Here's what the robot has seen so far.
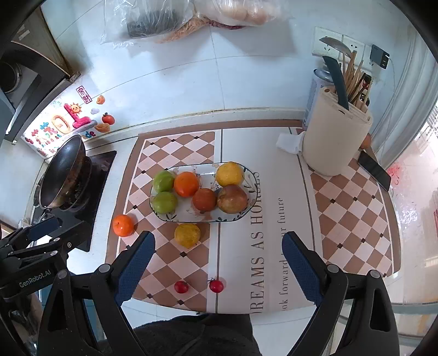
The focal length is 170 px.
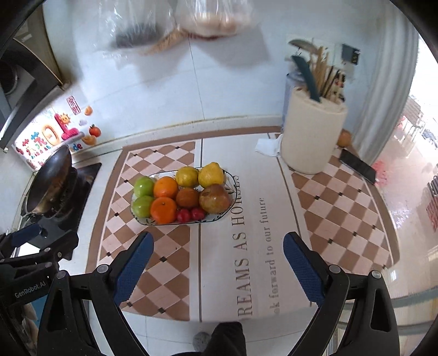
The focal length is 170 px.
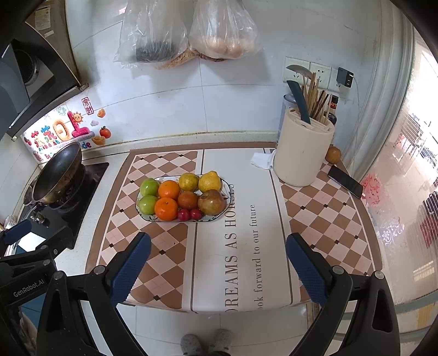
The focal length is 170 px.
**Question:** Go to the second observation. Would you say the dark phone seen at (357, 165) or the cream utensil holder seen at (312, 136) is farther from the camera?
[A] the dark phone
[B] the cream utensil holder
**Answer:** A

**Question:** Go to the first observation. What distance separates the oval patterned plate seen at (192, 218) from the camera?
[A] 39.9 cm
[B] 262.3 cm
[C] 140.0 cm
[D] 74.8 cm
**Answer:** A

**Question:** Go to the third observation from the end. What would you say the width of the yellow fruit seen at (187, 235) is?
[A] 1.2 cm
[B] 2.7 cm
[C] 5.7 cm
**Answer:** C

